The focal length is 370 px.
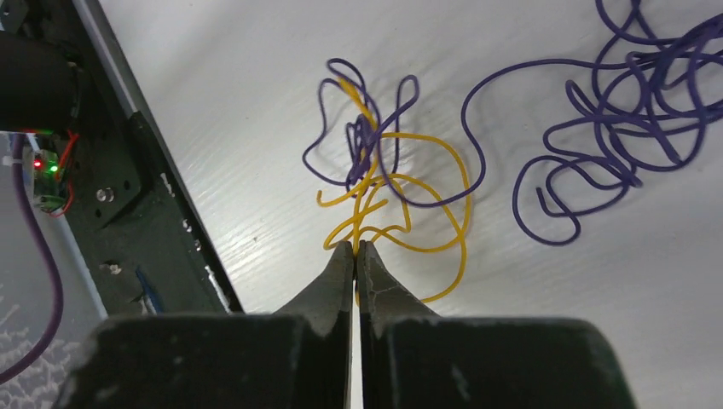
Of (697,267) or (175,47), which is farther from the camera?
(175,47)

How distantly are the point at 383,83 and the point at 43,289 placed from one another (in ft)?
1.130

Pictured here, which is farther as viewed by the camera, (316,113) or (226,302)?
(226,302)

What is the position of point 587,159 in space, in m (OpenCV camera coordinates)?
(0.089, -0.018, 0.143)

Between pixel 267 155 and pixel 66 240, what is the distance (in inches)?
8.38

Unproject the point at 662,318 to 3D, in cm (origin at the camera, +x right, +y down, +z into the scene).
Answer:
(11.4, 4.3, 13.8)

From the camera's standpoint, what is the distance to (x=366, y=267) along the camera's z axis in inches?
4.38

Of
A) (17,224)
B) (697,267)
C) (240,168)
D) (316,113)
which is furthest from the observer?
(17,224)

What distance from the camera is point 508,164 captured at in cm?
15.5

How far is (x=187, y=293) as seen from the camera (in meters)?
0.243

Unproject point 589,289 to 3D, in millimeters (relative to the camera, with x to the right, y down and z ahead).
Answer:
(92, 34, 147)

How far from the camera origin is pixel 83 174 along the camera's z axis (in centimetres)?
26.3

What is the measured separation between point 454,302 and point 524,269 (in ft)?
0.113

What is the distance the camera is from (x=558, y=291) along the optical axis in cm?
15.2

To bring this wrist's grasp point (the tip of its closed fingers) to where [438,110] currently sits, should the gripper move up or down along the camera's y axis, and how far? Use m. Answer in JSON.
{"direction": "up", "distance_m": 0.059}

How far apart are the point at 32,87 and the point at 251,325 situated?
0.926 feet

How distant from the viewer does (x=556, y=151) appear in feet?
0.480

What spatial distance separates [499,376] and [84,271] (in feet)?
1.141

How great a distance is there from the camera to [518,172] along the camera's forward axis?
15.3cm

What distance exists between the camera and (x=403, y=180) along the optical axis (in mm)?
174

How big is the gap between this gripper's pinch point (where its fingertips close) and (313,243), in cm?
5.6

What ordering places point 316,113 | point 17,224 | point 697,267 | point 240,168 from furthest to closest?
point 17,224
point 240,168
point 316,113
point 697,267

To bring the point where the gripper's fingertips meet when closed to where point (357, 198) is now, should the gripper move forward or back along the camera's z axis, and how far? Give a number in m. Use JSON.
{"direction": "forward", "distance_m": 0.028}

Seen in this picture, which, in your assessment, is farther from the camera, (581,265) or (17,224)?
(17,224)

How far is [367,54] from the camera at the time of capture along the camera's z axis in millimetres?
175

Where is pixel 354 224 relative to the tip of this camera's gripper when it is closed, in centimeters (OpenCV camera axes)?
(-0.1, -0.8, 3.1)

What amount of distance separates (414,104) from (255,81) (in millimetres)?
94
